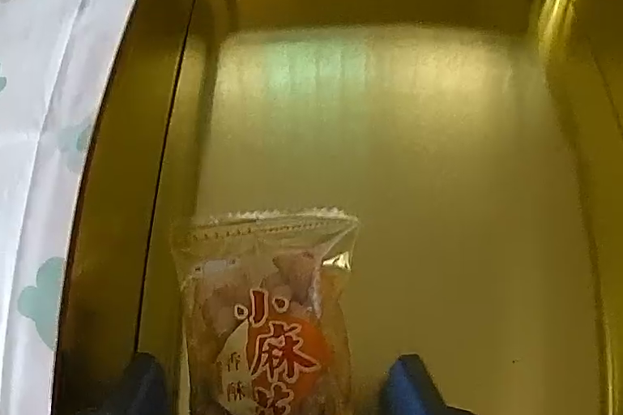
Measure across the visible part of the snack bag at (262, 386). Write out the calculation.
True size ≈ 3.9 cm
Edges: (190, 395), (350, 377)
Size in the image = sqrt((350 - 190)^2 + (395 - 377)^2) = 161 px
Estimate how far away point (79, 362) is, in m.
0.11
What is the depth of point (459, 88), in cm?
17.4
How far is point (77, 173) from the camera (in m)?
0.18
